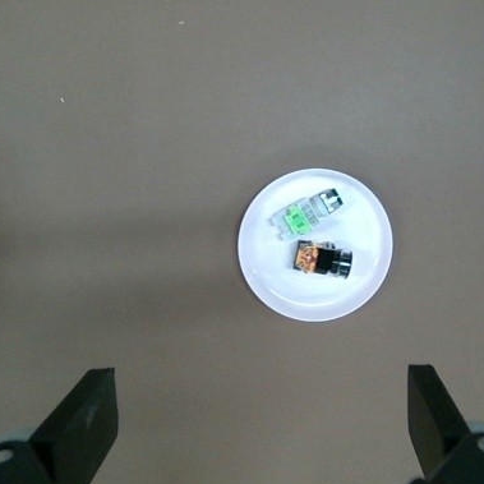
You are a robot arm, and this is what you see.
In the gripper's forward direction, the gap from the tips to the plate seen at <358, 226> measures 17.3 in.
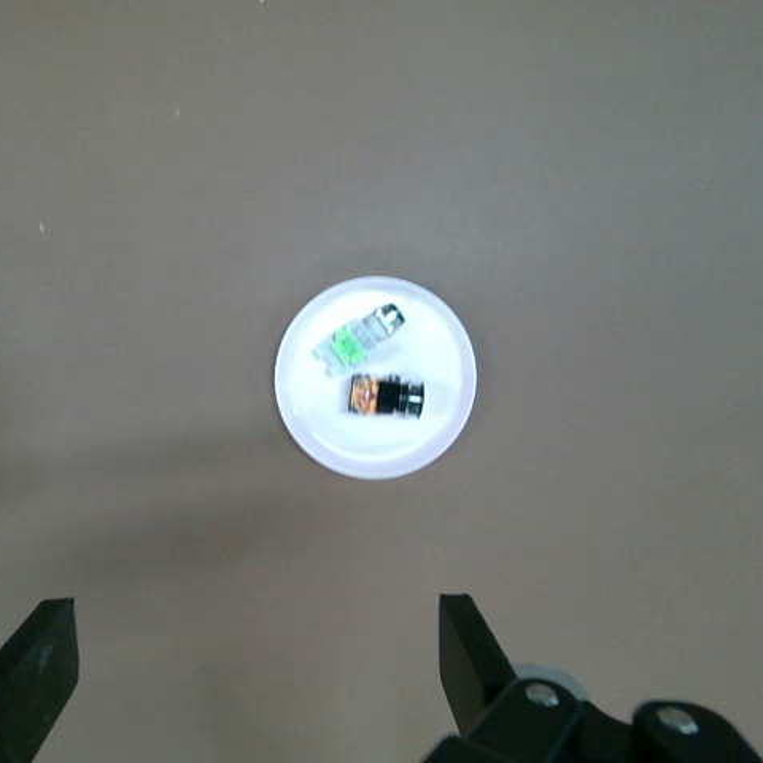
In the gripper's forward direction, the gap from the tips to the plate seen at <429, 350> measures 16.3 in.
